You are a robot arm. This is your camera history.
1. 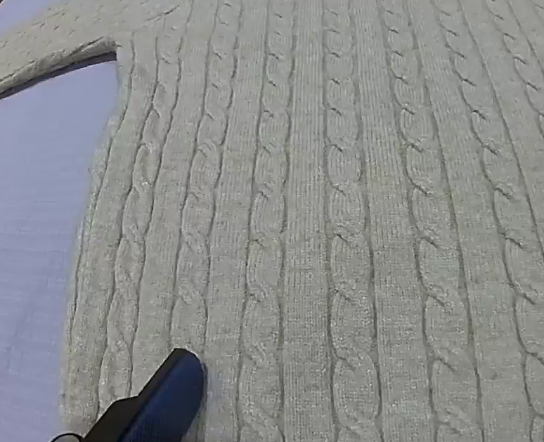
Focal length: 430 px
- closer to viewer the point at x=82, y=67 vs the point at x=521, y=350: point at x=521, y=350
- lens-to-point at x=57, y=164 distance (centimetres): 19.5
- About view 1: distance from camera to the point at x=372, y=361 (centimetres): 11.3
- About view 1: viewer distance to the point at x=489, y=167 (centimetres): 13.7
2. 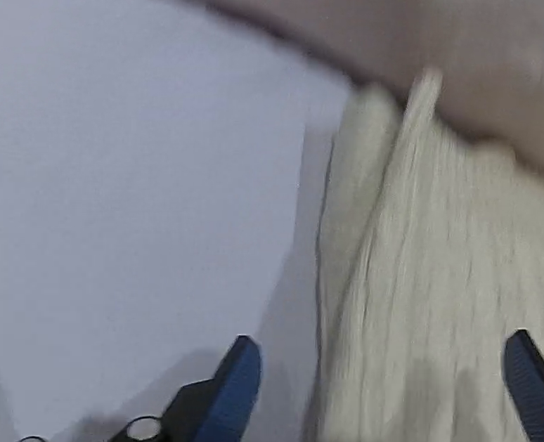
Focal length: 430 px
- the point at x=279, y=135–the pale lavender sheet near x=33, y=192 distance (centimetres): 10.4
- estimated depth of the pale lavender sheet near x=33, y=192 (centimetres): 13.6
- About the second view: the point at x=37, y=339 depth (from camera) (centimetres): 11.4
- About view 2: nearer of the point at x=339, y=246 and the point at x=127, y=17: point at x=339, y=246
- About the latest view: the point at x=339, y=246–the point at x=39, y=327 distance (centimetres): 11.2
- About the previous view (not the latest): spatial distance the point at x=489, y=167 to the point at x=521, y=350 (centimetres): 6.6
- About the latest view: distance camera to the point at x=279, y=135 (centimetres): 18.5
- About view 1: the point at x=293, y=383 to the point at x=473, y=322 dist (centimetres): 5.4
